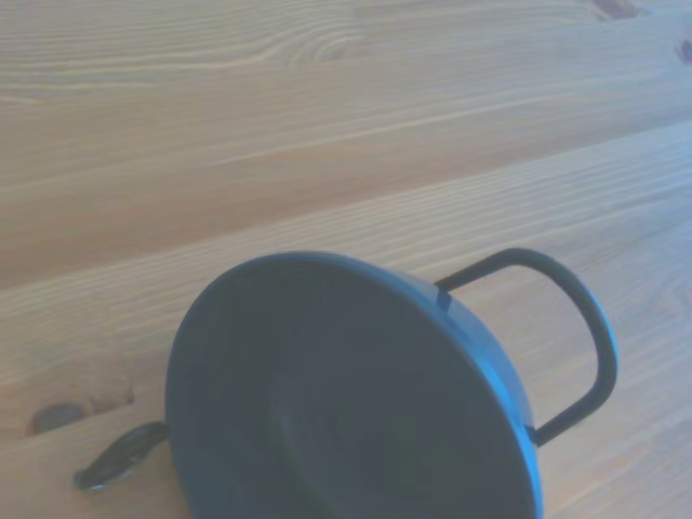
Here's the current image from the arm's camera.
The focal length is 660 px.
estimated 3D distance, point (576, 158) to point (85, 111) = 25.6 cm.
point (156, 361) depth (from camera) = 26.5 cm.
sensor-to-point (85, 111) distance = 30.1 cm.
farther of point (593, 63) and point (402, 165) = Point (593, 63).
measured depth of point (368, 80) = 35.4 cm.
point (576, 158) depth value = 37.3 cm.
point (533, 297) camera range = 32.6 cm.
